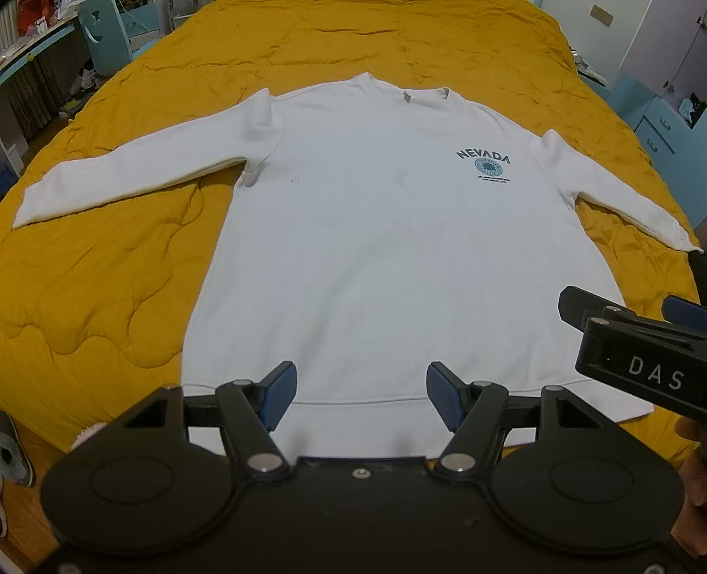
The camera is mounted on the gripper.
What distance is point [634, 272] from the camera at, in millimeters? approximately 378 mm
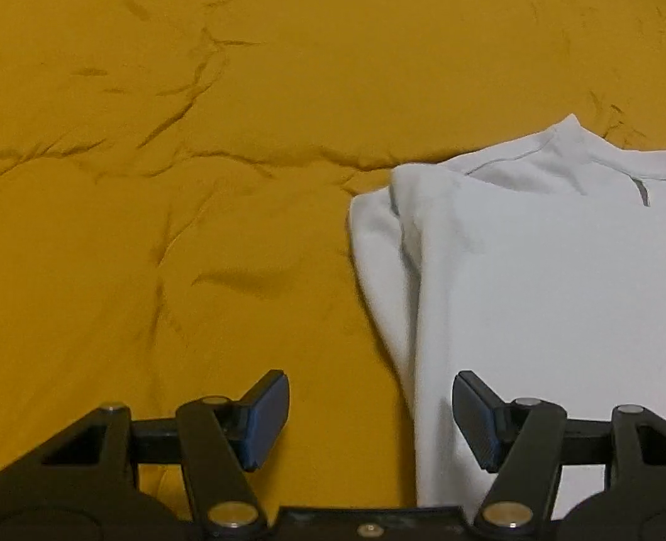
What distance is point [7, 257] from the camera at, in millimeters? approximately 240 mm
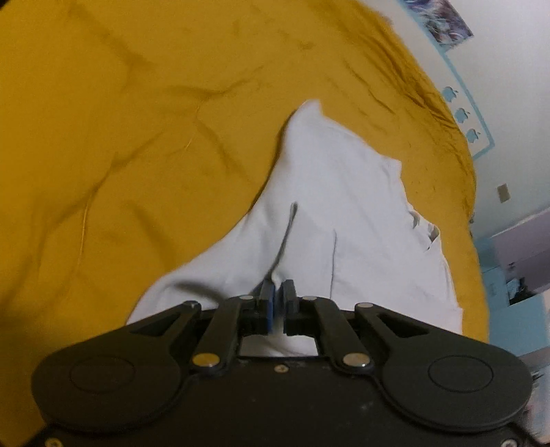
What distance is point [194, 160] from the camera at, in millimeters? approximately 177 mm
